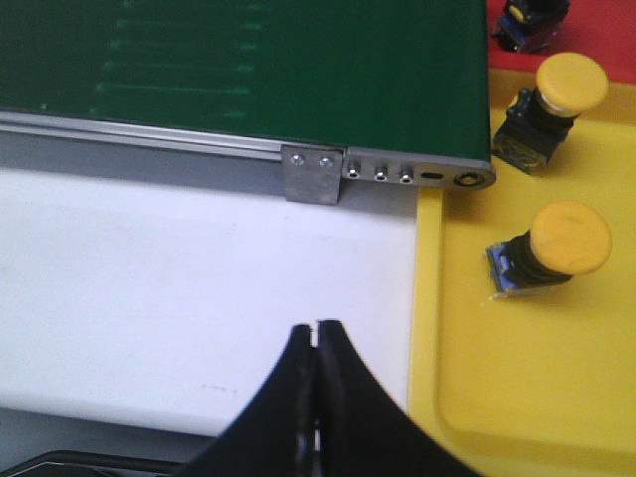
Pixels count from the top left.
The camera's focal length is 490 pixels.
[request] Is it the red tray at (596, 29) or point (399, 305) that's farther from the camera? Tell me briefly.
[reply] It would be the red tray at (596, 29).
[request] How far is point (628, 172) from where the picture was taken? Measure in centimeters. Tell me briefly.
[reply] 33.6 centimeters or so.
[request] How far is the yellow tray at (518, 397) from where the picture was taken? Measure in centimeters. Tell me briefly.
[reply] About 28.0 centimeters from the camera.
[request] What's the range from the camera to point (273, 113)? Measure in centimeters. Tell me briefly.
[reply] I'd say 26.3 centimeters.
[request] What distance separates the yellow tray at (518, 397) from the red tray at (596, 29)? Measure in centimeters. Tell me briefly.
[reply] roughly 28.6 centimeters
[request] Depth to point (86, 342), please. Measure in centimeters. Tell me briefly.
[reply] I'd estimate 28.6 centimeters.
